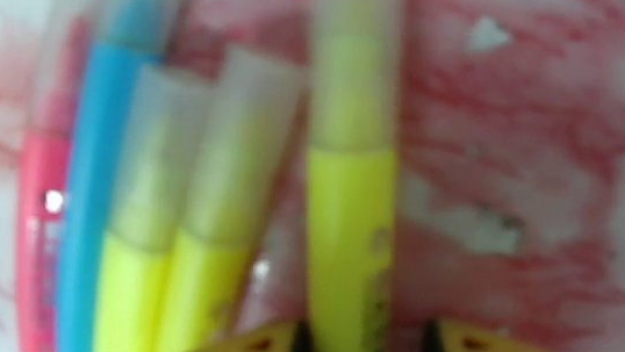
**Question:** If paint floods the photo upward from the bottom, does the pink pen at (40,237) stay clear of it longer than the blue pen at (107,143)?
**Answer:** no

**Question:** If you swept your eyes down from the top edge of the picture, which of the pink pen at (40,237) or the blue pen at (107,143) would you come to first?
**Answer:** the blue pen

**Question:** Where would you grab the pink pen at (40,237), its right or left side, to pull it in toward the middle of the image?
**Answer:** right

